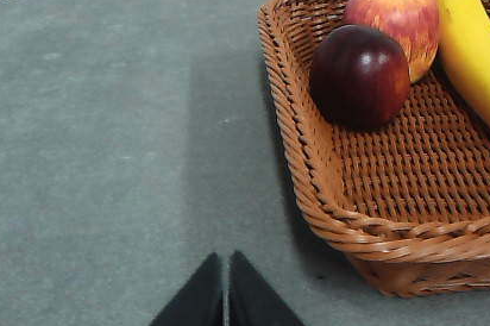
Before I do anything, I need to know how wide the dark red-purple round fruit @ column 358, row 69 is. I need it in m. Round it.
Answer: Roughly 0.06 meters.
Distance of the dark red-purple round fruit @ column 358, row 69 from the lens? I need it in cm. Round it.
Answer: Roughly 33 centimeters.
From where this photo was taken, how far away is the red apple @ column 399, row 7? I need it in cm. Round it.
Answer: Roughly 37 centimeters.
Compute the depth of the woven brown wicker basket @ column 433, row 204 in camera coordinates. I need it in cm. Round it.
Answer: Roughly 29 centimeters.
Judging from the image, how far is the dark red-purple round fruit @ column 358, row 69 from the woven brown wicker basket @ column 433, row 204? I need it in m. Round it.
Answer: Roughly 0.09 meters.
